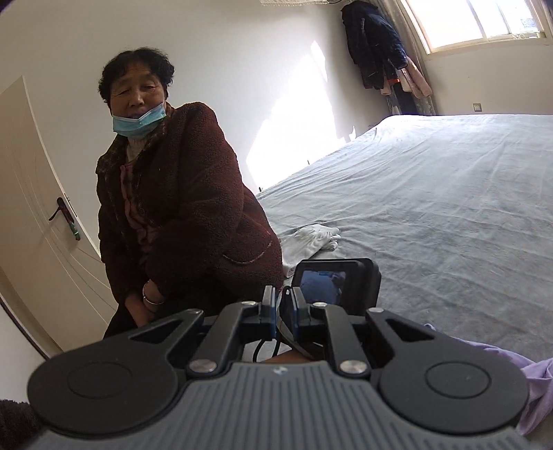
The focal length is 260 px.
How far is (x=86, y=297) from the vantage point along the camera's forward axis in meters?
1.234

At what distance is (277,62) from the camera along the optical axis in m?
1.841

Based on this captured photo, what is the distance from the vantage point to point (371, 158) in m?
1.132

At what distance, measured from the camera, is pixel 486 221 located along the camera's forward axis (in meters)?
0.433

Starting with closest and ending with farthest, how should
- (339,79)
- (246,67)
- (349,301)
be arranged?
(349,301) < (246,67) < (339,79)

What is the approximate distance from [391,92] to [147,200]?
2.581 meters

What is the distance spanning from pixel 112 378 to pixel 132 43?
205.7 centimetres

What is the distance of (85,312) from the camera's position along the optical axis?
1231 millimetres

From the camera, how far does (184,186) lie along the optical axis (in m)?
0.525

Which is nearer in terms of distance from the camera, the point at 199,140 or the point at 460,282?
the point at 460,282

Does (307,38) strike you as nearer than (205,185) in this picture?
No

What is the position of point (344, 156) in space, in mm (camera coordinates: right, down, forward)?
(364, -404, 1342)

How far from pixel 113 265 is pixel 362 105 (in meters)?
2.599

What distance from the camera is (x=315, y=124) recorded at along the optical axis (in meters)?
2.142

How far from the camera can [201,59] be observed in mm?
1547

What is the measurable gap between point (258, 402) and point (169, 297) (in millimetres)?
550

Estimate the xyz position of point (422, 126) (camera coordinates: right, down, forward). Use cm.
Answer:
(86.0, -61.8, 127.1)
